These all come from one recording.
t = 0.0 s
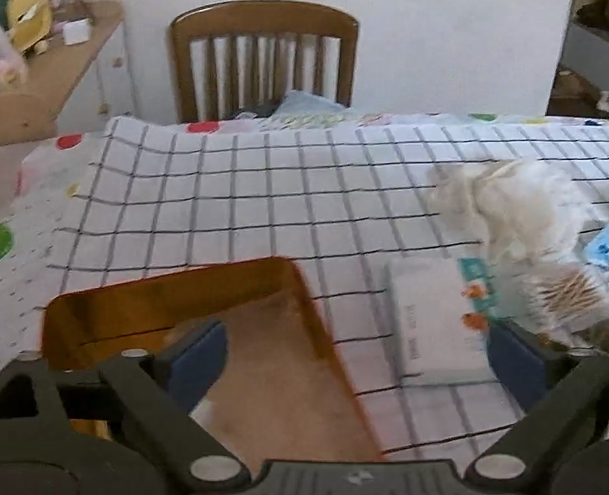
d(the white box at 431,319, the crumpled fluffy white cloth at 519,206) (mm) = 162
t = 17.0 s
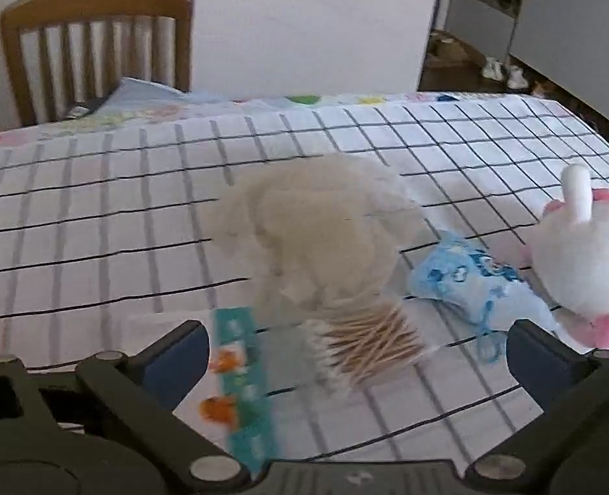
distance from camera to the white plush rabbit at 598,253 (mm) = 296
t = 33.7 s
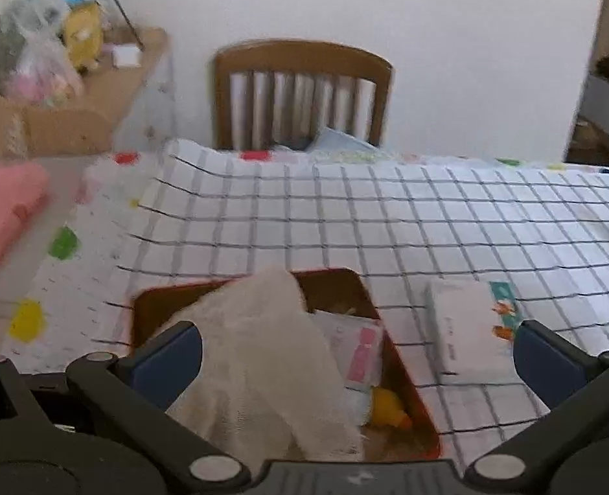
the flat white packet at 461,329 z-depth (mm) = 391
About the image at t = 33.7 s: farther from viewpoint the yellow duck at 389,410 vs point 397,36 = point 397,36
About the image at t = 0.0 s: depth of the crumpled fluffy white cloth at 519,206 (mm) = 421
